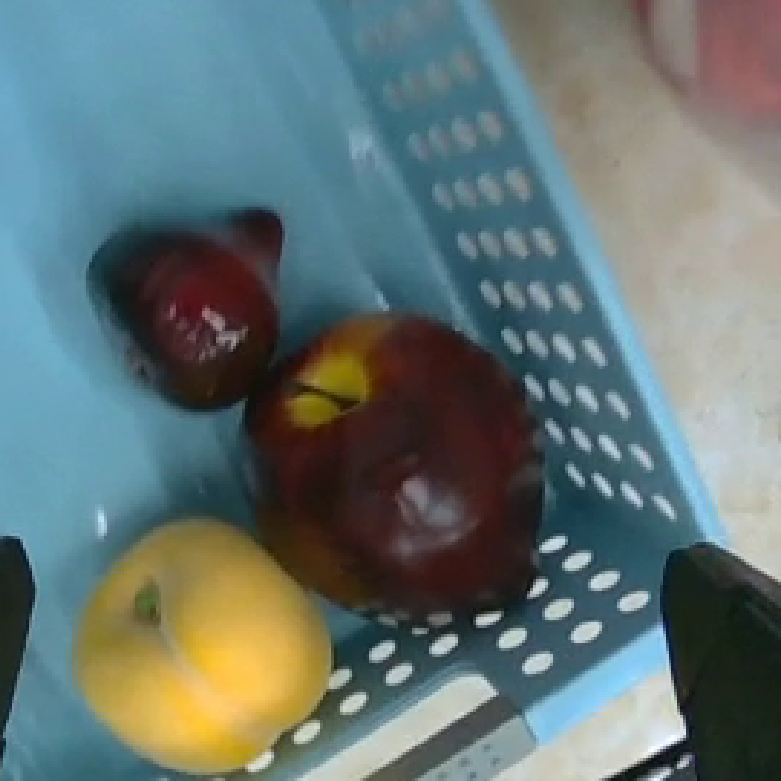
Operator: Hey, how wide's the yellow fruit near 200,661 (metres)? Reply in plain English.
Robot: To fit around the yellow fruit near 200,661, the fingers should spread 0.060m.
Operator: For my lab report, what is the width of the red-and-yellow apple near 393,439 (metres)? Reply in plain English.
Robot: To fit around the red-and-yellow apple near 393,439, the fingers should spread 0.072m.
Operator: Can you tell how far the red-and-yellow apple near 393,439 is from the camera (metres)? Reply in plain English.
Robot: The distance between the camera and the red-and-yellow apple near 393,439 comes out to 0.267m.
